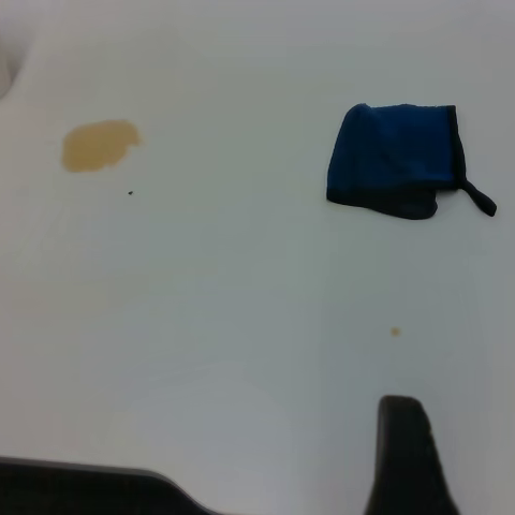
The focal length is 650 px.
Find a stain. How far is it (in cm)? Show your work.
Pixel: (97, 145)
Opposite edges: (64, 151), (140, 139)
Apparent span = √((140 − 64)² + (151 − 139)²) = 77 px
Physical span ≈ 7.1 cm
Depth = focal length × physical span / apparent span = 650 × 7.1 / 77 = 59.9 cm
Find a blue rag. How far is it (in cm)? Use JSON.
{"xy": [397, 155], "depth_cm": 60.3}
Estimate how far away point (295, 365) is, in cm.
49.9
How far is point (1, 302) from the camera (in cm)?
53.0
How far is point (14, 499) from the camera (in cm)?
44.8
